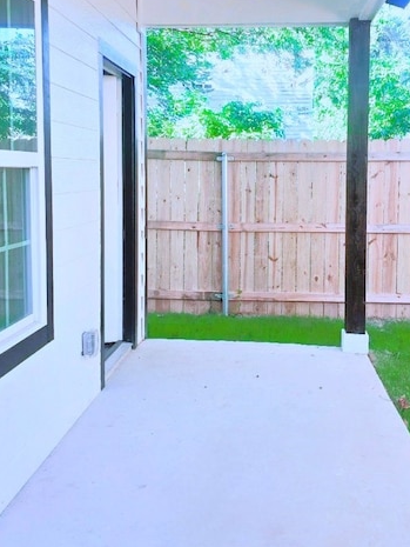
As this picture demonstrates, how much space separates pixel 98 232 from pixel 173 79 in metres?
8.18

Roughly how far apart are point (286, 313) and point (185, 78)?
6673 millimetres

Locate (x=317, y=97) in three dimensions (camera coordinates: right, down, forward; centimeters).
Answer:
(237, -371, 1198)

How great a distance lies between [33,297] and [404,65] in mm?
11074

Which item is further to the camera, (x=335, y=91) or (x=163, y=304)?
(x=335, y=91)

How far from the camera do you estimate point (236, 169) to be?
5.73 m

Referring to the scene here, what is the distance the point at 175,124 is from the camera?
1138 cm

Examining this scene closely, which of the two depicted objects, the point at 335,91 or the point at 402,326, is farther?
the point at 335,91

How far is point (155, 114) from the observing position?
37.4 feet

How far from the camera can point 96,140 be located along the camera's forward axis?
3.52 m

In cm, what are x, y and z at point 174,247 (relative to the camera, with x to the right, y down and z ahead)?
(-30, -27, 595)

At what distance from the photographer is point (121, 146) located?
14.7 ft

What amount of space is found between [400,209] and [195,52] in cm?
679

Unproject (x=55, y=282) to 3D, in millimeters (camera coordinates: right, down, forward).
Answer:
(-717, 39, 2908)

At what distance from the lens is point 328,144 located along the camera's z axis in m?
5.73

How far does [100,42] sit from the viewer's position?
3.49 m

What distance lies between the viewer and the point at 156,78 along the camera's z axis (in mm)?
10956

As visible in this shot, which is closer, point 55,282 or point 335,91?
point 55,282

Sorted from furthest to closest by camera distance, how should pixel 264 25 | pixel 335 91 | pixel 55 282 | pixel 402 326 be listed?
pixel 335 91, pixel 402 326, pixel 264 25, pixel 55 282

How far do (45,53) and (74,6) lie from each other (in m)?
0.56

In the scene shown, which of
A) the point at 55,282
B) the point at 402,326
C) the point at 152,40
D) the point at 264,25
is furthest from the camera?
the point at 152,40

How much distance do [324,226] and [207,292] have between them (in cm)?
134

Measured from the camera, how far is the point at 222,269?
19.3ft
